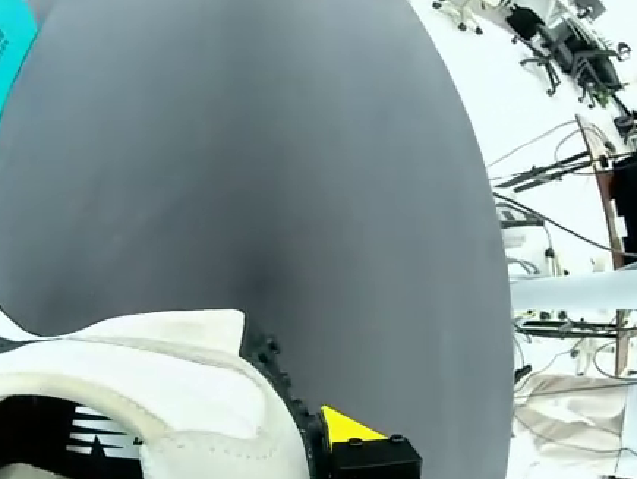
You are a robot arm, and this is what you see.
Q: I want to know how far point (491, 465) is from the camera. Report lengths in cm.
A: 31.4 centimetres
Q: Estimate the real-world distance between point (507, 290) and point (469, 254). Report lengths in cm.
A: 8.7 centimetres
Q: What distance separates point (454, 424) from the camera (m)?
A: 0.308 metres
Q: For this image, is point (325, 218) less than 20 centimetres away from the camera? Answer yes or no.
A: no
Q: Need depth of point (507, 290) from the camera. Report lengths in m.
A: 0.366 metres
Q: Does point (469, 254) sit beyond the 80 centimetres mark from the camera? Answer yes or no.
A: no
